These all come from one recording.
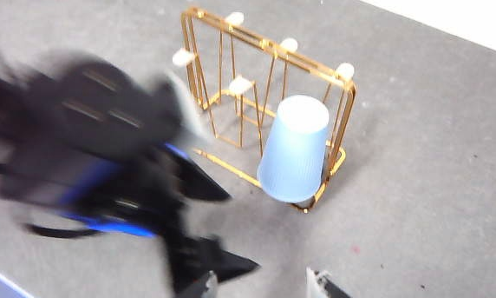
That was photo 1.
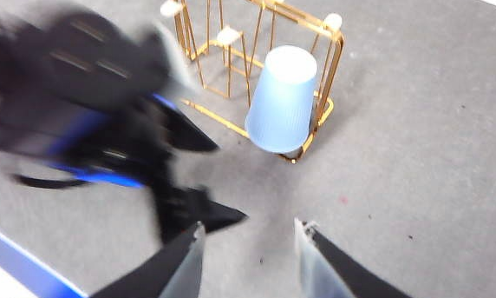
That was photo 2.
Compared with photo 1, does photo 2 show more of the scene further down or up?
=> down
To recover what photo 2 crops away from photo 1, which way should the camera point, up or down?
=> up
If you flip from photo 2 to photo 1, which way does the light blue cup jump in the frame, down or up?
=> down
